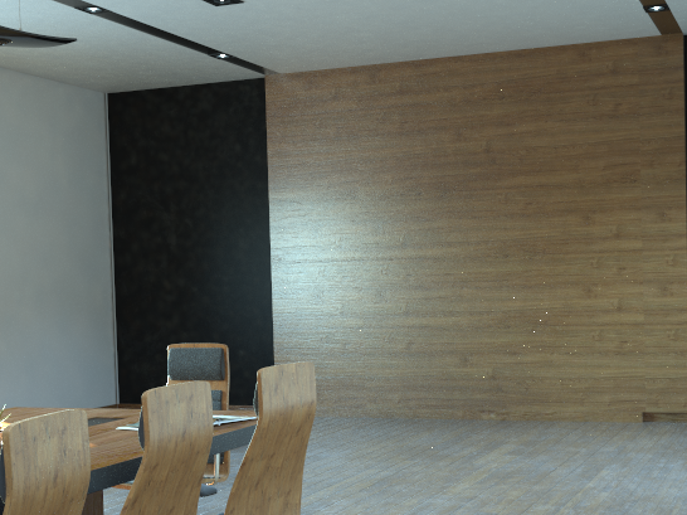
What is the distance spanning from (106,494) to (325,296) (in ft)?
15.0

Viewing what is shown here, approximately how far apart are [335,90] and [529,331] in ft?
10.8

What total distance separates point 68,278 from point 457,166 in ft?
14.6

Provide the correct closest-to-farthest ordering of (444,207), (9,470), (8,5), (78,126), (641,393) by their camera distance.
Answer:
1. (9,470)
2. (8,5)
3. (641,393)
4. (444,207)
5. (78,126)

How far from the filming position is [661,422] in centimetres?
1061

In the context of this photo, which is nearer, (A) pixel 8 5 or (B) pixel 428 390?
(A) pixel 8 5

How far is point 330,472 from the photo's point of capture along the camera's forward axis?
8427mm

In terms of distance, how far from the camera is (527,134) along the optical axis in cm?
1114

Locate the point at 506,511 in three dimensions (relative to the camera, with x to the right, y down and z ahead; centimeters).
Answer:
(101, 157, 677)

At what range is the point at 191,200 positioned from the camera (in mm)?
12769

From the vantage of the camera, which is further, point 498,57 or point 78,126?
point 78,126

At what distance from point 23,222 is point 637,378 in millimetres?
6463

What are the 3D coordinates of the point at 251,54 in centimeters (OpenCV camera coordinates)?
(-91, -199, 1119)

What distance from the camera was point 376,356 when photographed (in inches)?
463

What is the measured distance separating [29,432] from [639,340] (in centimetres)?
868

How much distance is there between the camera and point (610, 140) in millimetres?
10821

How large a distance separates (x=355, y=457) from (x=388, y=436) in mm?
1243

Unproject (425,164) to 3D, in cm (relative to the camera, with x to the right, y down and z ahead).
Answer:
(86, -96, 1157)

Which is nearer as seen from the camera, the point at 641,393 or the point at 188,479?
the point at 188,479

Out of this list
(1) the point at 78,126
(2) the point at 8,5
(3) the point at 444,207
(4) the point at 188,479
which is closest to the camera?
(4) the point at 188,479

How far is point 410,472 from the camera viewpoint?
27.2 ft

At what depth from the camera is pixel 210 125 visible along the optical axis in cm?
1268

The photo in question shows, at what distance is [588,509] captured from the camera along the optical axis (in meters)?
6.75
